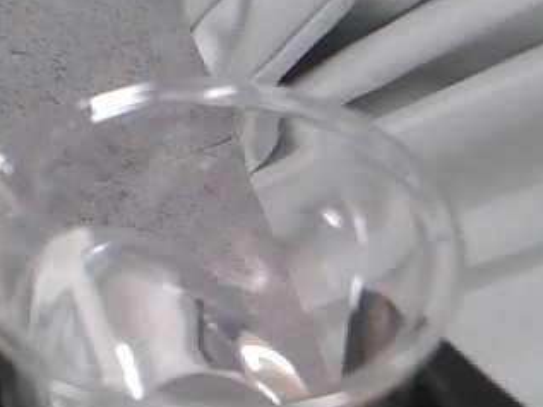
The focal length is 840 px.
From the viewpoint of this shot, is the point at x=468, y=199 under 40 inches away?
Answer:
yes
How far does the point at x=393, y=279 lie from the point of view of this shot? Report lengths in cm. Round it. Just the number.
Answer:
16
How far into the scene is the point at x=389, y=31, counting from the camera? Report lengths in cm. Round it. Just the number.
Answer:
50
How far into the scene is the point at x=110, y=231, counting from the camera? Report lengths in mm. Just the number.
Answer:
156
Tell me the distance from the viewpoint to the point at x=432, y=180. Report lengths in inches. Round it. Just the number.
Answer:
21
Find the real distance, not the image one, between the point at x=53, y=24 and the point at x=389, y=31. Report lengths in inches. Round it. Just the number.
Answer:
8
